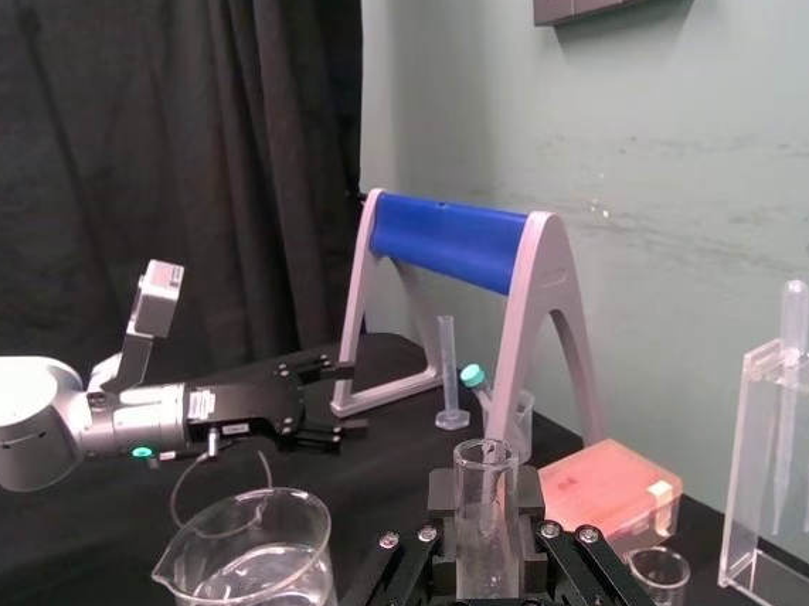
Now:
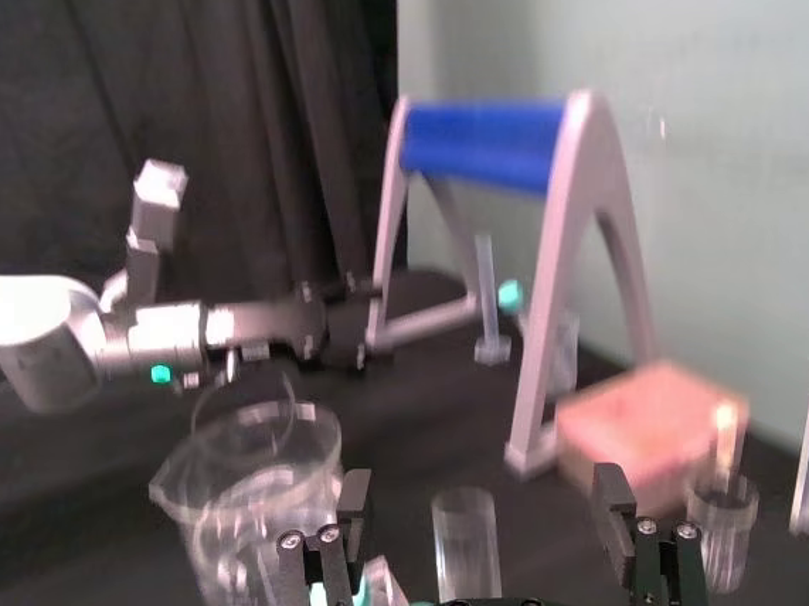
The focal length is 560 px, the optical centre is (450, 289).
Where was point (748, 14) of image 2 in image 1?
[677, 128]
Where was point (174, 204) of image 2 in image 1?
[174, 297]
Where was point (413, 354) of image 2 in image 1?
[376, 425]
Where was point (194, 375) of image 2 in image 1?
[171, 451]
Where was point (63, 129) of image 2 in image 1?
[21, 185]
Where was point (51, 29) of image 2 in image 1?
[19, 89]
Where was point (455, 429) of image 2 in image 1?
[419, 502]
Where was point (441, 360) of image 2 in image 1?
[403, 431]
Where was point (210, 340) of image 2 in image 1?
[192, 419]
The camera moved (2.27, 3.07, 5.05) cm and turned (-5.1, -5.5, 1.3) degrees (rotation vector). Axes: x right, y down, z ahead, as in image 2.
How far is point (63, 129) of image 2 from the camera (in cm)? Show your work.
In image 1: (21, 185)
Lens distortion: small
Corrected for the turn = (21, 185) rotated by (5.1, 5.5, -1.3) degrees = (91, 150)
Parallax in x = 91 - 63 = 28 px
Pixels from centre = 91 - 450 = -359 px
Depth = (focal length * move right - pixels from centre * move ahead) / parallax = (560 * 2.27 - (-359) * 5.05) / 28 = (1271.2 - (-1812.95)) / 28 = 3084.15 / 28 = 110.1 cm
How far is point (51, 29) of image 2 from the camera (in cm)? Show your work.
In image 1: (19, 89)
Lens distortion: small
Corrected for the turn = (19, 89) rotated by (5.1, 5.5, -1.3) degrees = (81, 56)
Parallax in x = 81 - 51 = 30 px
Pixels from centre = 81 - 450 = -369 px
Depth = (focal length * move right - pixels from centre * move ahead) / parallax = (560 * 2.27 - (-369) * 5.05) / 30 = (1271.2 - (-1863.45)) / 30 = 3134.65 / 30 = 104.5 cm
